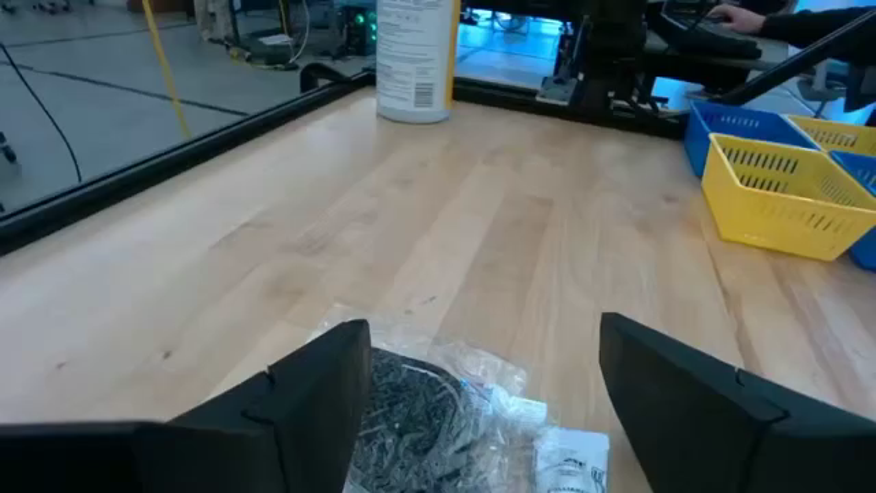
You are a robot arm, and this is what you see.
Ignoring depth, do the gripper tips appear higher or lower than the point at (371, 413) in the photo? higher
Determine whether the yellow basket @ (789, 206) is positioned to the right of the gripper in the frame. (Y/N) Y
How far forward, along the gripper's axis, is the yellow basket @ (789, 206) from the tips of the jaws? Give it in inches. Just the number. 10.0
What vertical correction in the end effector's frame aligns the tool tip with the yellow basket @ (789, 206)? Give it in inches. 1.3 down
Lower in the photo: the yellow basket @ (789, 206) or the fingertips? the fingertips
